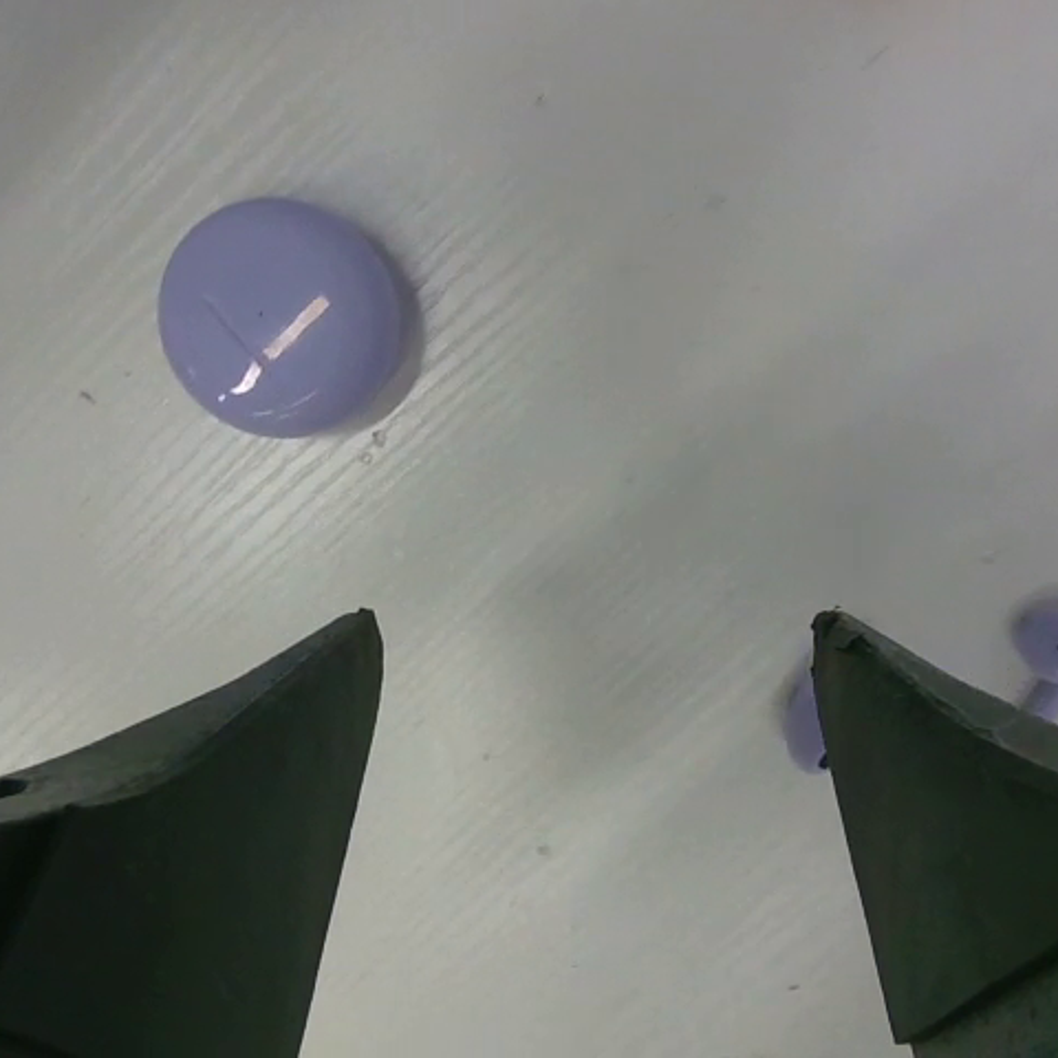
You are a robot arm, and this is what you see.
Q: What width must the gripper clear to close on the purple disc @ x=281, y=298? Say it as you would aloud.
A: Five centimetres.
